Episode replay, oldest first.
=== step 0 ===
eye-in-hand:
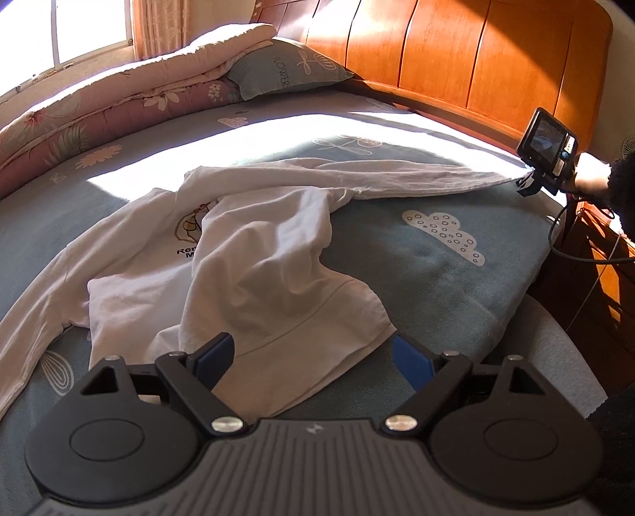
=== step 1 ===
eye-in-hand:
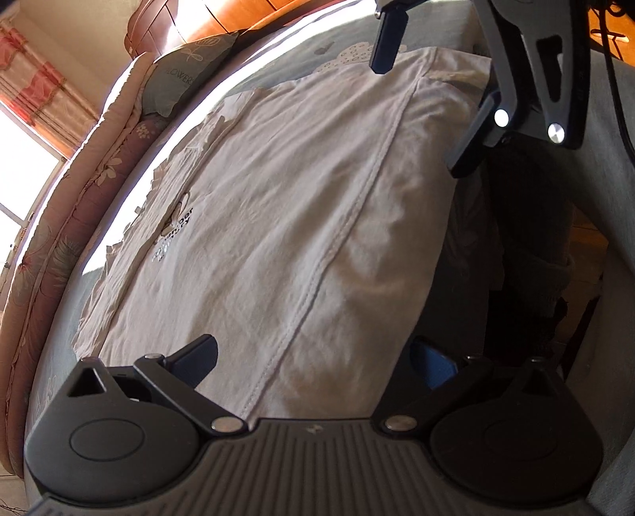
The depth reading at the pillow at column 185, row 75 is 78.0 cm.
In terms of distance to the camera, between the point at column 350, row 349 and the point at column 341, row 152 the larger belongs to the point at column 341, row 152.
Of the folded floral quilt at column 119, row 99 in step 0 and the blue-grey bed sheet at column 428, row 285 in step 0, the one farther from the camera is the folded floral quilt.
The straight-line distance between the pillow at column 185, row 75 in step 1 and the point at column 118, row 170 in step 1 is 39.9 cm.
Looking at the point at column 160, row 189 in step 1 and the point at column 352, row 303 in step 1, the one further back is the point at column 160, row 189 in step 1.
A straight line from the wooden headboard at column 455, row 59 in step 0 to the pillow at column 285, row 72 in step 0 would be 54.9 cm long.
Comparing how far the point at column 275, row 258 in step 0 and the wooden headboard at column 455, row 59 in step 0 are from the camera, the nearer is the point at column 275, row 258 in step 0.
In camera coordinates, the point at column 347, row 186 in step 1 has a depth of 18.1 cm.
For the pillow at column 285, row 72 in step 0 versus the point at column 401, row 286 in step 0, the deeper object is the pillow at column 285, row 72 in step 0.
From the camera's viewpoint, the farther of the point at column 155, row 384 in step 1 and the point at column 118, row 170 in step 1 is the point at column 118, row 170 in step 1.
